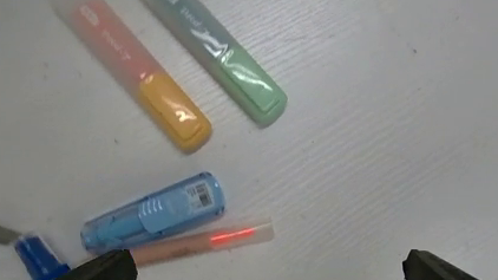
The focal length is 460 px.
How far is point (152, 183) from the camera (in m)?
0.278
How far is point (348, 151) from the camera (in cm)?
29.3
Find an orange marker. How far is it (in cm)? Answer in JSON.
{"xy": [133, 65], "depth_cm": 26.1}
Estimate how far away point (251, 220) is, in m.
0.286
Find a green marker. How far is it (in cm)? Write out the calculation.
Pixel: (210, 37)
Opposite edges: (190, 53), (221, 24)
Apparent size = √((221 - 190)² + (53 - 24)²) = 42 px
Physical size ≈ 2.5 cm
Distance = focal length × physical size / apparent size = 460 × 2.5 / 42 = 27.4 cm
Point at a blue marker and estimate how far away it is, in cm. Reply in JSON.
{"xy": [152, 213], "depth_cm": 26.6}
